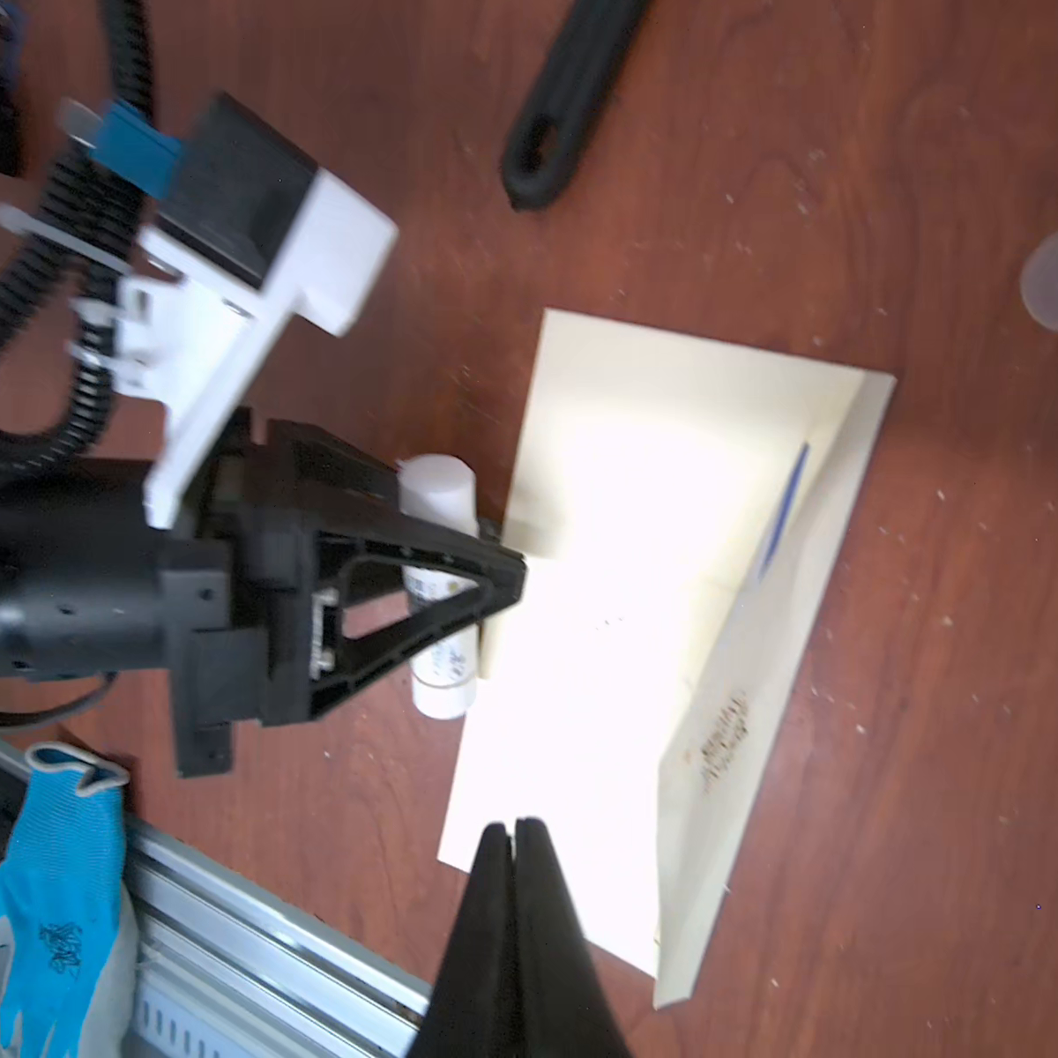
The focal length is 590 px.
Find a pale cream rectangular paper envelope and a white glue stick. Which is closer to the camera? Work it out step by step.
Pale cream rectangular paper envelope: pixel (644, 651), depth ≈ 21.5 cm
White glue stick: pixel (438, 482), depth ≈ 19.1 cm
Comparison: 19.1 < 21.5
Answer: white glue stick
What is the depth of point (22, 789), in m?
0.370
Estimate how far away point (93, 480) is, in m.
0.161
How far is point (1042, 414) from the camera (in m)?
0.165
